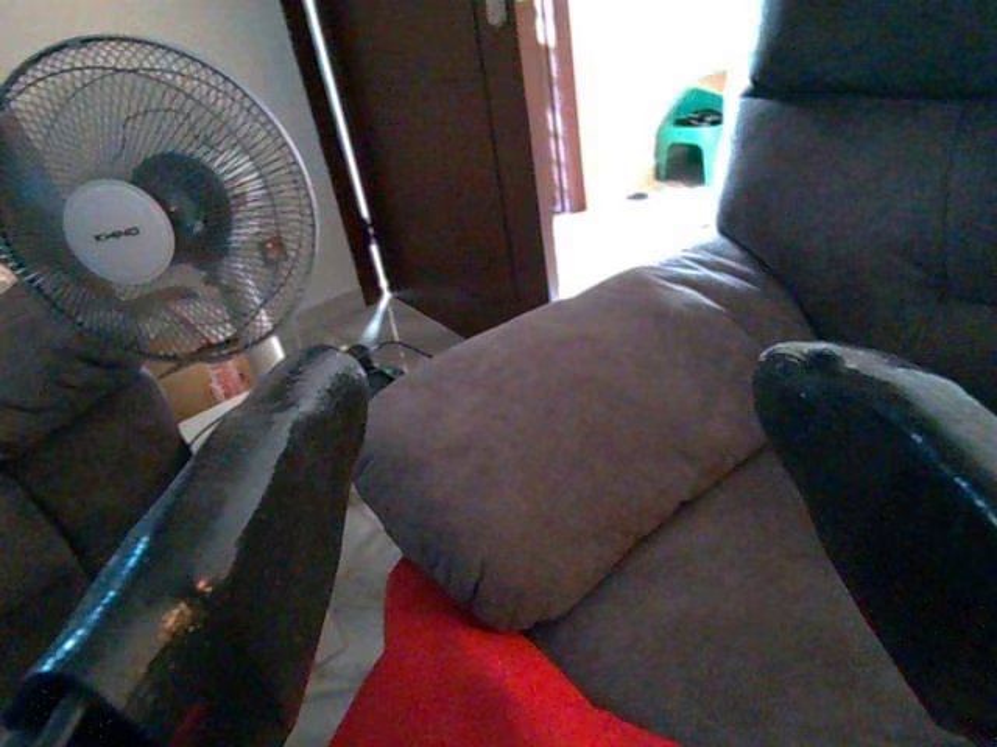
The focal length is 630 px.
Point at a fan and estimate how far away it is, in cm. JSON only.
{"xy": [158, 213], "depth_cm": 60.0}
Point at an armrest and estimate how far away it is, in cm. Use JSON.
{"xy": [888, 450], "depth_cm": 7.1}
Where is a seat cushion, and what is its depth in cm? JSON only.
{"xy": [725, 634], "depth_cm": 47.0}
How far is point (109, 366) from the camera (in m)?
0.911
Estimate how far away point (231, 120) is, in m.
0.635
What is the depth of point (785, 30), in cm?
72.8
